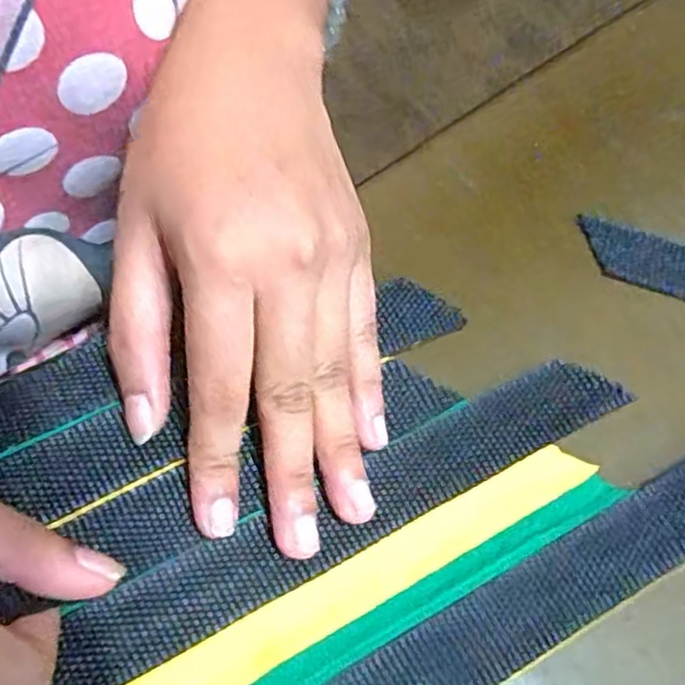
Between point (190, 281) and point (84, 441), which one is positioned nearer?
point (190, 281)

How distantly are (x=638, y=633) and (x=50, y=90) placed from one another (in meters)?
0.242

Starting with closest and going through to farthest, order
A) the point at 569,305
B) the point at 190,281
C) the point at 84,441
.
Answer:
the point at 190,281 → the point at 84,441 → the point at 569,305

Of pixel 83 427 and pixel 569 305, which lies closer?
pixel 83 427

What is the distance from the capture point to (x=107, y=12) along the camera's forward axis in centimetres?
21.1

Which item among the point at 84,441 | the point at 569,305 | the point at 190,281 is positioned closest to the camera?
the point at 190,281

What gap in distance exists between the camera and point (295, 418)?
21.1cm

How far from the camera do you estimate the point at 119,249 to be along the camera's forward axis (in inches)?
8.56

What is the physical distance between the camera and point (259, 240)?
0.633 feet

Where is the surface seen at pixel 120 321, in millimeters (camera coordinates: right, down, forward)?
(-68, -6, 214)

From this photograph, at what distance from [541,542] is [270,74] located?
16.8 cm

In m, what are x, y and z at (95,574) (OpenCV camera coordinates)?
(-0.068, 0.064, 0.189)

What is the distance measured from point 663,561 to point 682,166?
0.171 metres

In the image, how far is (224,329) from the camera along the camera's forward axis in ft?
0.641

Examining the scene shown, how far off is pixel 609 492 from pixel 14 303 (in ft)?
0.749

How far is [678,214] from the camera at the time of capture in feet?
0.989

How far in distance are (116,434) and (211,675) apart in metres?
0.079

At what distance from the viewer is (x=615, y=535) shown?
0.230m

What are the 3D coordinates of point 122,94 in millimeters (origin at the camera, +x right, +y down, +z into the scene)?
(-71, -79, 235)

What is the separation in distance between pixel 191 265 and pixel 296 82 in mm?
71

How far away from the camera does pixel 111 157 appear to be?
0.260 metres

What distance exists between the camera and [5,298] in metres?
0.271
